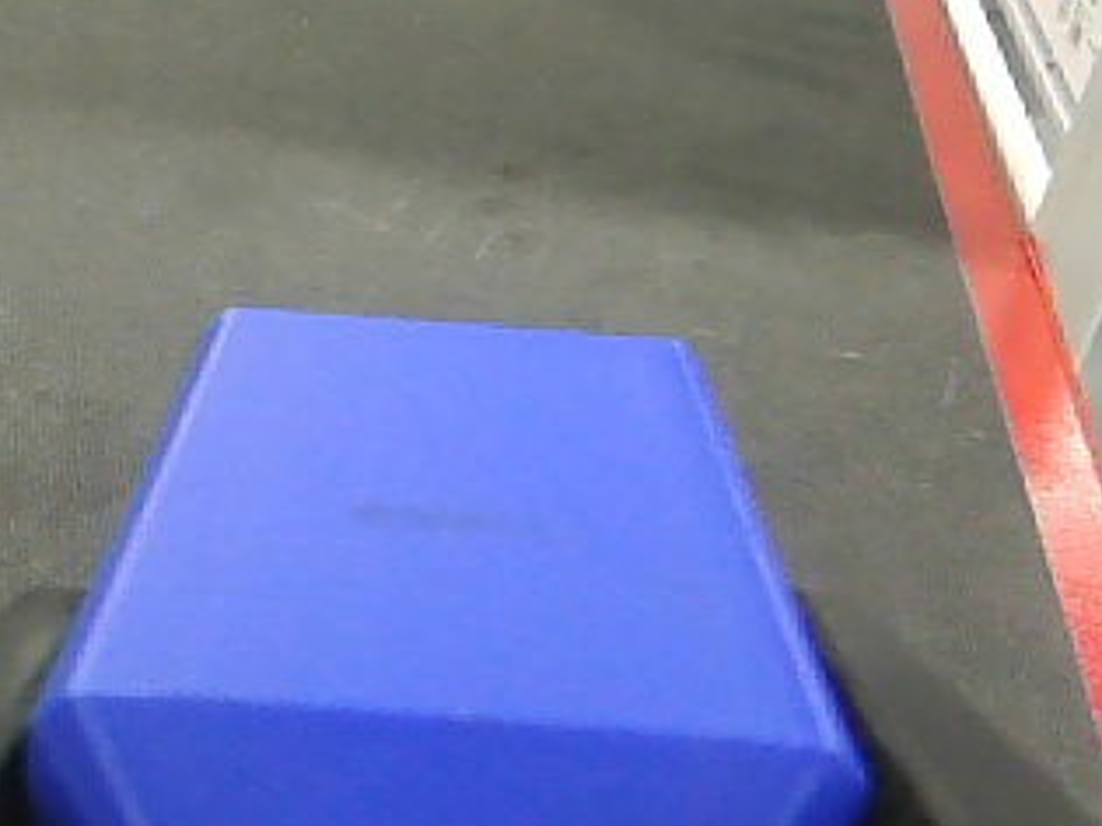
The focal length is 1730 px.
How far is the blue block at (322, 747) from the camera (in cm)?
9.2
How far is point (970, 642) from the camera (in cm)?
48.4
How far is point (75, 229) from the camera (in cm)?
59.7
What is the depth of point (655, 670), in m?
0.10
